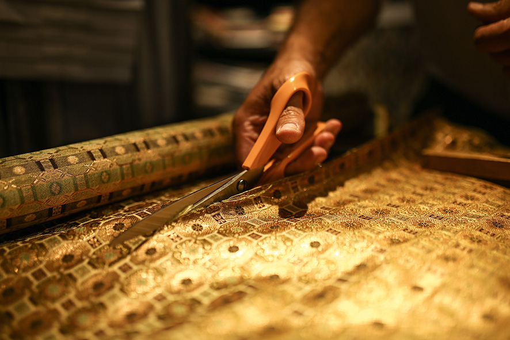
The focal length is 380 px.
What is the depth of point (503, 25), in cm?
31.5
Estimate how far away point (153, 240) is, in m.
0.251
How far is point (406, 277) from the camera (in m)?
0.221
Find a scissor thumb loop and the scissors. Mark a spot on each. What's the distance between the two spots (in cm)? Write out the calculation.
Scissor thumb loop: pixel (273, 117), depth ~ 31.3 cm
Scissors: pixel (251, 165), depth ~ 29.3 cm
Gap across the image ~ 4.4 cm
Depth gap = 31.3 - 29.3 = 2.0 cm
Straight-line distance = sqrt(gap across the image**2 + depth gap**2) = sqrt(4.4**2 + 2.0**2) = 4.8 cm
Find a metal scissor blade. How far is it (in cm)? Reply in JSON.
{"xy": [166, 214], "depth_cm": 25.4}
